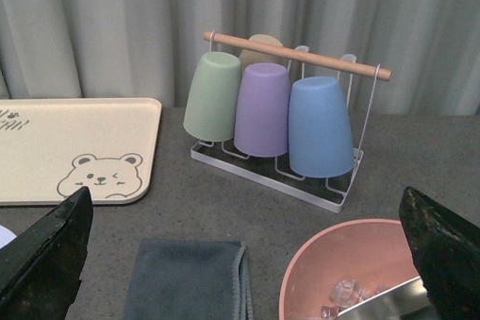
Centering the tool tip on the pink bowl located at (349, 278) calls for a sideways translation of 12 cm to the right.
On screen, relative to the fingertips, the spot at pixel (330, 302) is lower.
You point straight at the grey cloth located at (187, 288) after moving 3 cm to the left and 27 cm down.
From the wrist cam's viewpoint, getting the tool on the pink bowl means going down.
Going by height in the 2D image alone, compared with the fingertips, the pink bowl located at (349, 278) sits lower.
